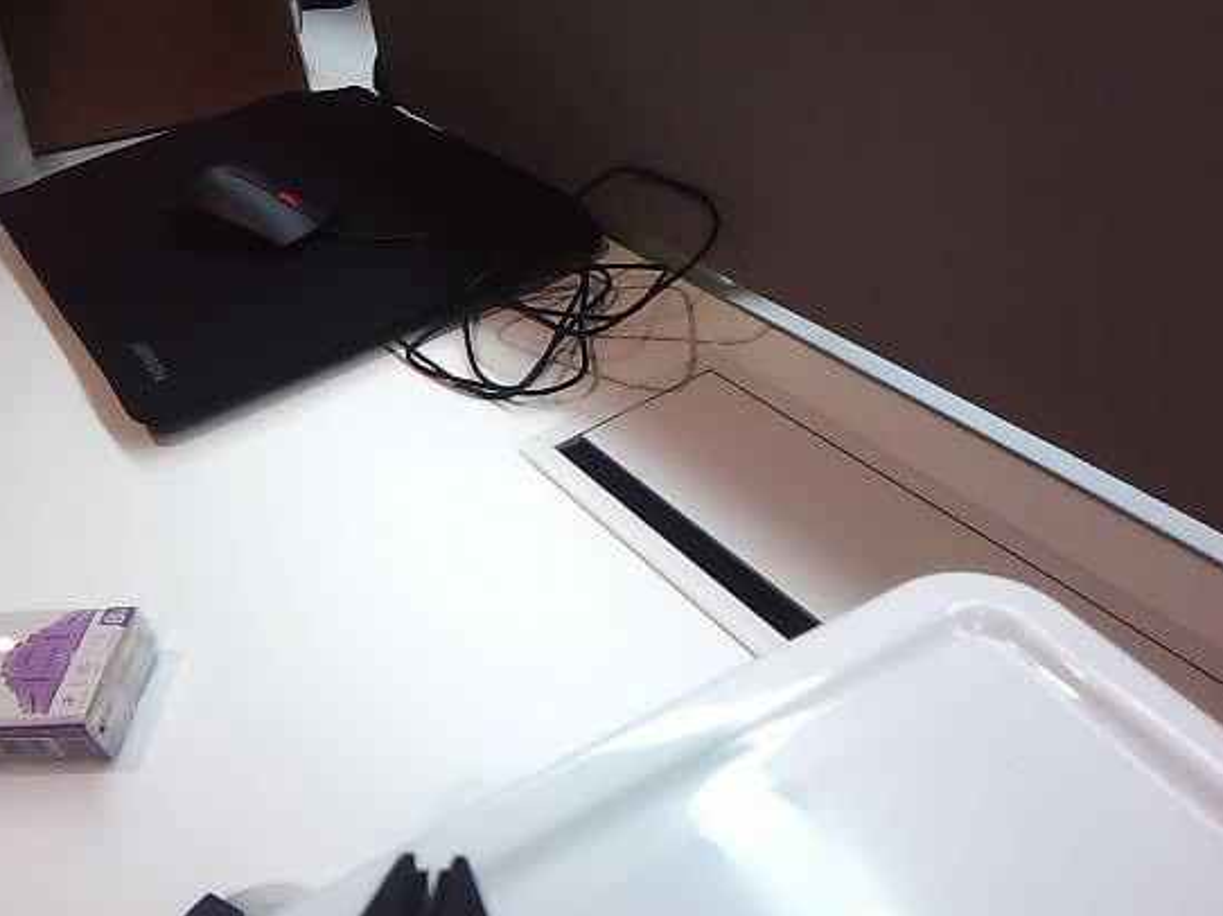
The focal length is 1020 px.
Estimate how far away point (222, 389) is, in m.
0.51
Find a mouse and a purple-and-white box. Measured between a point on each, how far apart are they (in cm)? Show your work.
Mouse: pixel (231, 192), depth ≈ 62.2 cm
Purple-and-white box: pixel (10, 684), depth ≈ 35.7 cm
Gap in the image plane ≈ 24.9 cm
Depth gap = 62.2 - 35.7 = 26.5 cm
Total distance = √(gap in the image plane² + depth gap²) = √(24.9² + 26.5²) = 36.4 cm
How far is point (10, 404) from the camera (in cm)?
55.5
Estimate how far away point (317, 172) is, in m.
0.69
